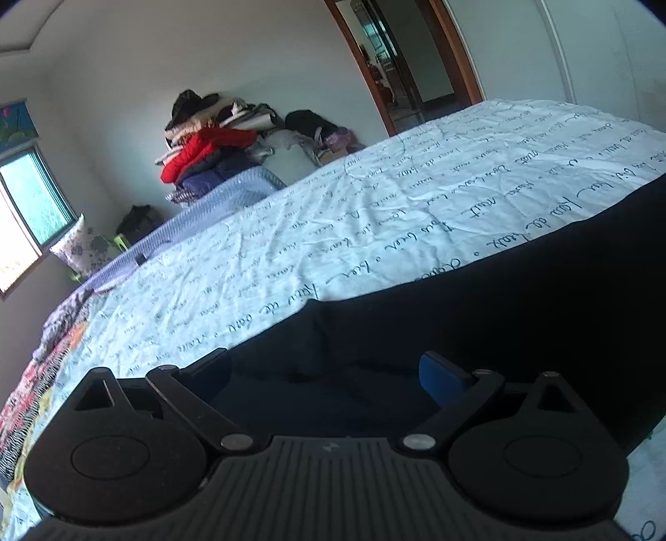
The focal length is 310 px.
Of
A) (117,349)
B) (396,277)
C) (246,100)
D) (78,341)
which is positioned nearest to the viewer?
(396,277)

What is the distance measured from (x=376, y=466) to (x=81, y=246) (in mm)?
2664

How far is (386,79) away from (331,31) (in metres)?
1.914

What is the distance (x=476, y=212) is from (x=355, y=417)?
0.249 m

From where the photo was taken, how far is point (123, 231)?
2.363 meters

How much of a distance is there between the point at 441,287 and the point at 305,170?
1.908 metres

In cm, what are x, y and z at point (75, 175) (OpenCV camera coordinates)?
(-249.2, -101.0, 213.7)

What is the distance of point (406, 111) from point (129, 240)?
3.434 metres

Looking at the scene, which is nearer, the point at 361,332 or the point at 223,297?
the point at 361,332

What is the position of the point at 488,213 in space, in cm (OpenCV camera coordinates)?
(16.9, -7.0, 29.5)

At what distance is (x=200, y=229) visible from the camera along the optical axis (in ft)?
3.615

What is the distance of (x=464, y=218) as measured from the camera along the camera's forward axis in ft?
1.009

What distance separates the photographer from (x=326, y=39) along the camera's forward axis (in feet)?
6.455

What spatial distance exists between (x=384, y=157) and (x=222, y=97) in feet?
7.125

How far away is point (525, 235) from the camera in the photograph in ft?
0.802

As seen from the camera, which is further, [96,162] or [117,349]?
[96,162]

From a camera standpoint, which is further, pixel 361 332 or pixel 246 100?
pixel 246 100

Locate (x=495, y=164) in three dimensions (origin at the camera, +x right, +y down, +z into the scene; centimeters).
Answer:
(22.9, -15.9, 36.7)

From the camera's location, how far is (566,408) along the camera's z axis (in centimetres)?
6.6

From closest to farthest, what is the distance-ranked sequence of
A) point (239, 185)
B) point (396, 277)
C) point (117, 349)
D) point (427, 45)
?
point (396, 277) < point (117, 349) < point (239, 185) < point (427, 45)

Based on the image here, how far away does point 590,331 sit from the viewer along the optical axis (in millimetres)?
128

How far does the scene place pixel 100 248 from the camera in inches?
77.82

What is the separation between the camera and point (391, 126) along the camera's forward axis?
2.384m
